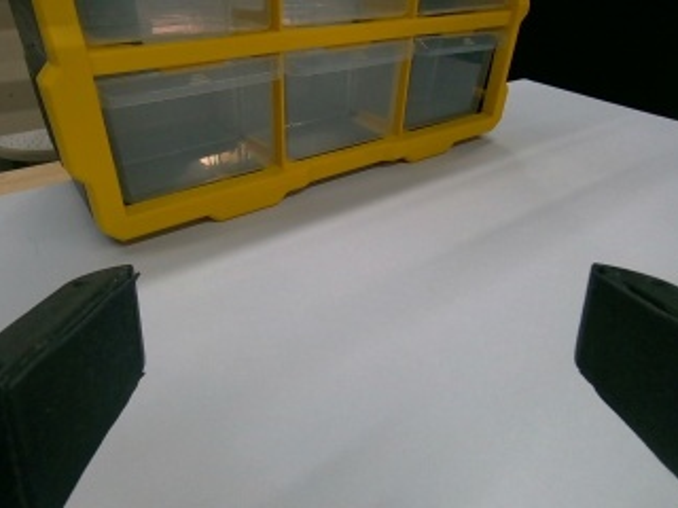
What depth does the camera see the surface at (210, 392) at, in cm?
Answer: 20.9 cm
At what distance from the camera does the surface at (232, 434) appear, in cm?
Answer: 19.2 cm
What is the true 3D distance from the surface at (210, 392) to the surface at (467, 202), in cm?
Answer: 25.2 cm
Farther one, the surface at (151, 121) or the surface at (467, 202)?
Answer: the surface at (467, 202)
When you look at this picture and think about how far things are from the camera, which would you say is nearer, the surface at (357, 41) or the surface at (443, 37)?
Answer: the surface at (357, 41)
Depth of the surface at (295, 102) from the viewer, in cm?
Answer: 33.8 cm
